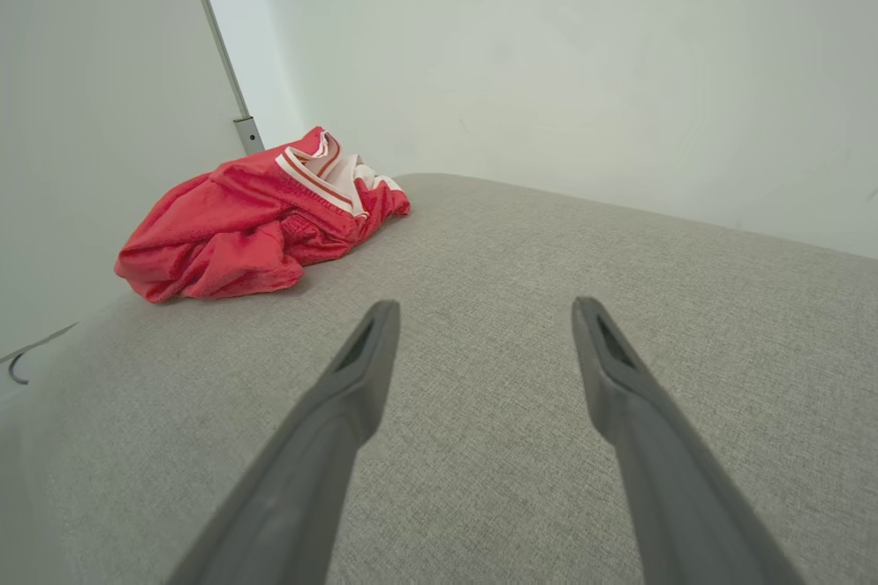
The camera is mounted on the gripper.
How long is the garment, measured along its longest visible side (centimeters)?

roughly 23.8 centimeters

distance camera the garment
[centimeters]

roughly 35.7 centimeters

